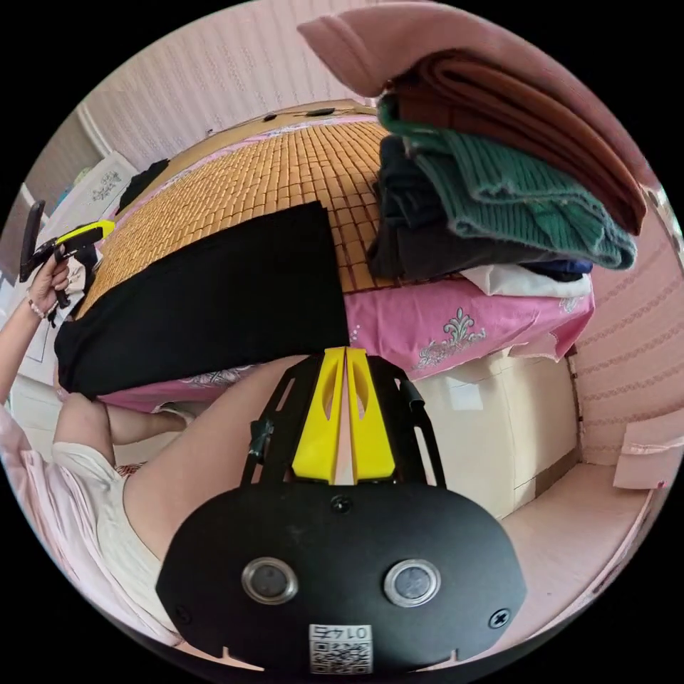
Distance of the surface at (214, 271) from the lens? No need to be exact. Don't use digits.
twenty-four centimetres
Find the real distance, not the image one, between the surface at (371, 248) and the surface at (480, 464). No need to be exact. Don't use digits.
eighty-four centimetres
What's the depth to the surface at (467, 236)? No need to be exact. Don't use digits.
fourteen centimetres
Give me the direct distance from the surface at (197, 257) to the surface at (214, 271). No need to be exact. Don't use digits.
six centimetres
